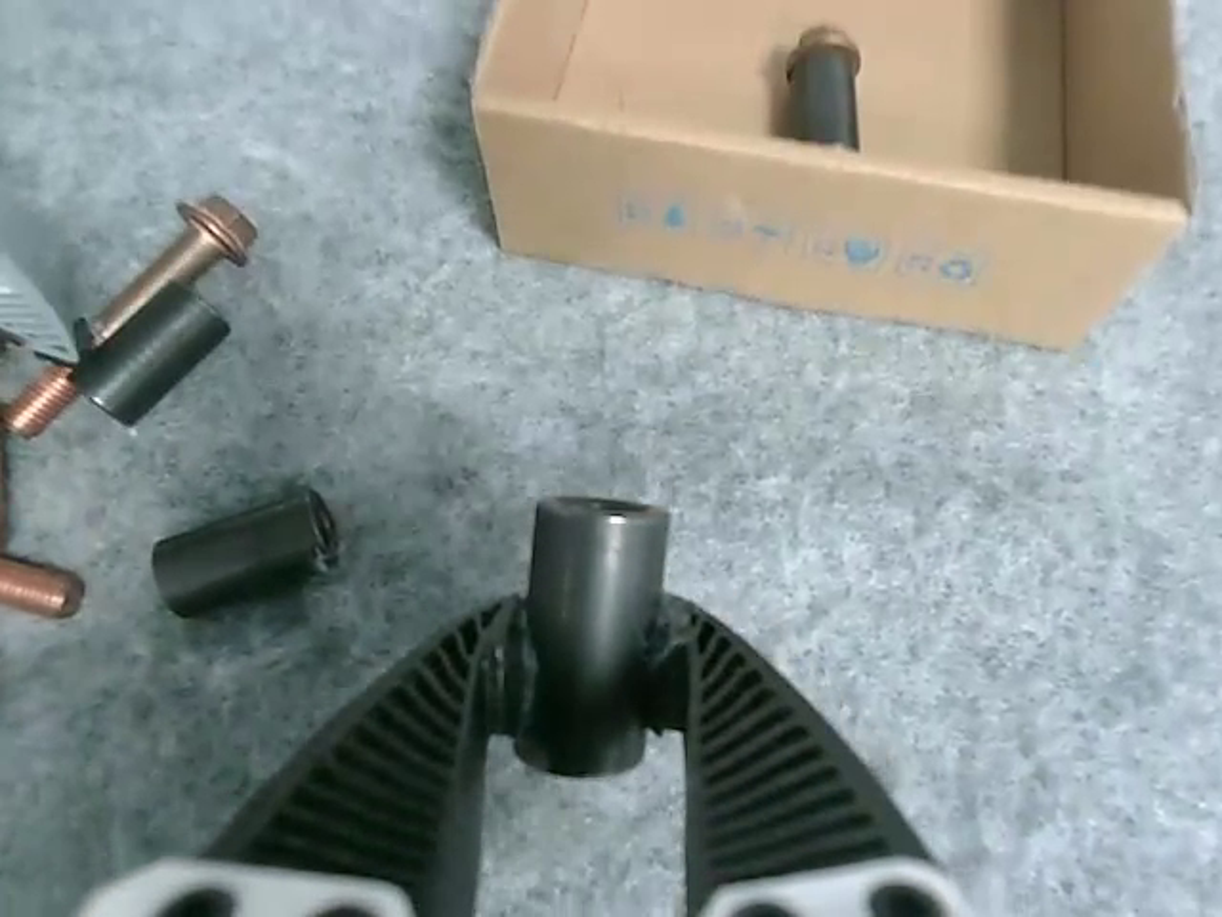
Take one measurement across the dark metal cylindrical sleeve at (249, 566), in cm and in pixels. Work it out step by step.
Actual size ≈ 1.8 cm
Edge pixels: (231, 517), (260, 596)
Size in the image = sqrt((260 - 231)^2 + (596 - 517)^2) = 84 px
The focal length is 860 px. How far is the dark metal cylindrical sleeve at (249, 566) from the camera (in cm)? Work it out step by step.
Distance from the camera = focal length * actual size / size in the image = 860 * 1.8 / 84 = 18.4 cm
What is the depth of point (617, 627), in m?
0.115
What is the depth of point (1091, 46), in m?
0.245
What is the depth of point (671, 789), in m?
0.172
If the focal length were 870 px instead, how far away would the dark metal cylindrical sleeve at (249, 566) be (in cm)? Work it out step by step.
Distance from the camera = focal length * actual size / size in the image = 870 * 1.8 / 84 = 18.6 cm
